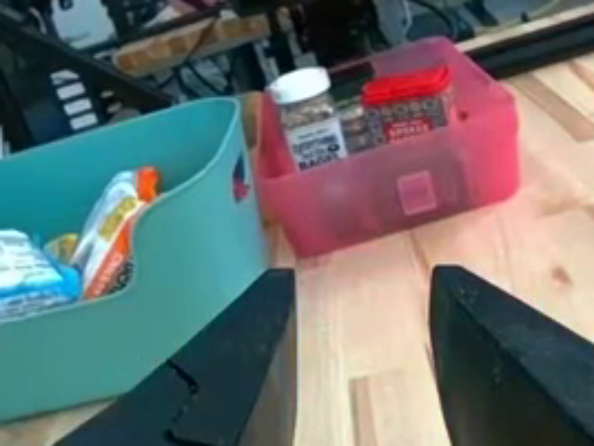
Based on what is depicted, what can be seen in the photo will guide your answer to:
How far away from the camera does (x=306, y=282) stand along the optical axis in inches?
19.40

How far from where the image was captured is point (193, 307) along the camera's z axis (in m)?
0.420

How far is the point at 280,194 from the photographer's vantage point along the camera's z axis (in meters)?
0.497

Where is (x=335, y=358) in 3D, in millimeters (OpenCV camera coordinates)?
(22, 75, 409)

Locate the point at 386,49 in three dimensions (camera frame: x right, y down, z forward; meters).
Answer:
(0.089, -0.172, 0.710)

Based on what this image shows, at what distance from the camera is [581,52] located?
2.390 ft

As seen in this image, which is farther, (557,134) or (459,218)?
(557,134)

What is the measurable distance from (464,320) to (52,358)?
0.367 metres

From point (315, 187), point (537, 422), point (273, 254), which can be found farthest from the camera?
point (273, 254)

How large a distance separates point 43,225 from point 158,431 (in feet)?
1.759

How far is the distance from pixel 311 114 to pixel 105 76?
29.5 cm

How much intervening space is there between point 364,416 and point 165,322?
0.417 feet

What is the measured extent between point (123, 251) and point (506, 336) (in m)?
0.379

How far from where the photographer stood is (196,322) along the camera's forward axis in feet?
1.393

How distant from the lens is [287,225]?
509mm

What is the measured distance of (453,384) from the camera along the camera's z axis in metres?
0.106

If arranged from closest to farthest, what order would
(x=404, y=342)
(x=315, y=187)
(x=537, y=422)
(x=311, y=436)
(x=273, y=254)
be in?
(x=537, y=422), (x=311, y=436), (x=404, y=342), (x=315, y=187), (x=273, y=254)

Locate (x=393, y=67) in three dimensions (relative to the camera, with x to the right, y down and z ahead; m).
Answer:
(0.094, -0.151, 0.696)

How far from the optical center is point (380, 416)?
14.01 inches

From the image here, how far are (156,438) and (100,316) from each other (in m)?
0.357

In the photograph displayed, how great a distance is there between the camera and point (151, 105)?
0.750 meters

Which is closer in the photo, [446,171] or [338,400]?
[338,400]
